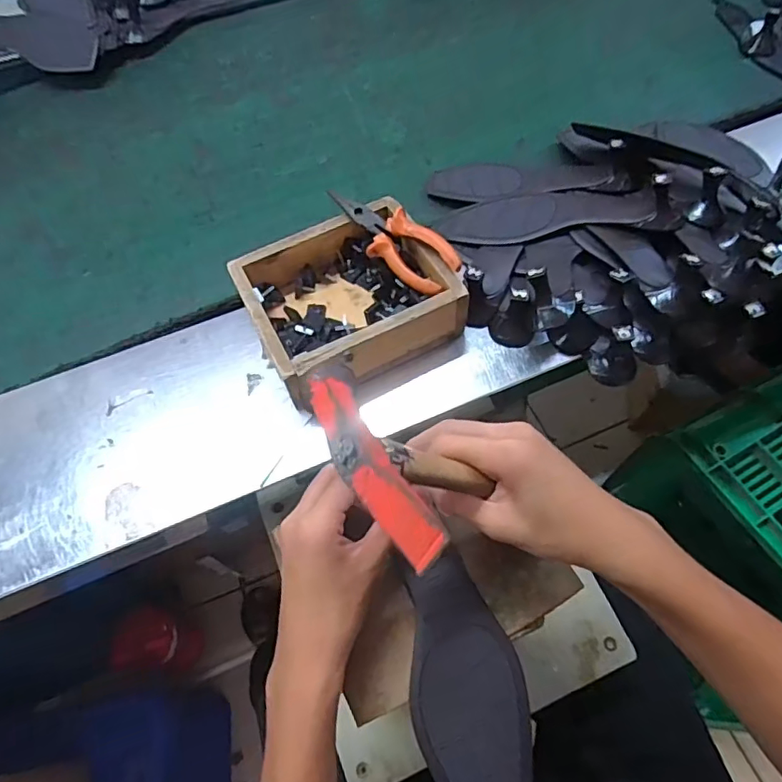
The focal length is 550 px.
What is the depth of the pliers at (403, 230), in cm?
51.5
